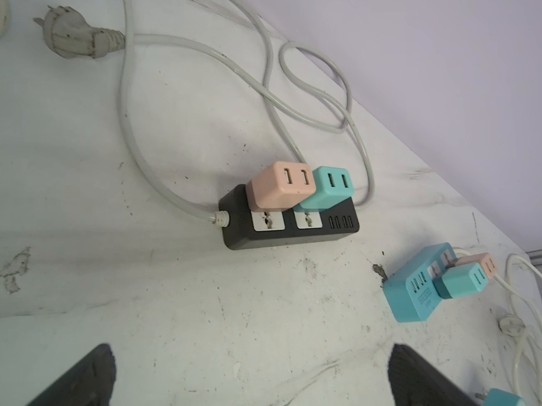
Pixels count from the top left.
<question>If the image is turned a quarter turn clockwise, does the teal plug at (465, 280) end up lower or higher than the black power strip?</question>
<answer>Lower</answer>
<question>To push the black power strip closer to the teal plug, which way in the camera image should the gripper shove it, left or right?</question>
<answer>Right</answer>
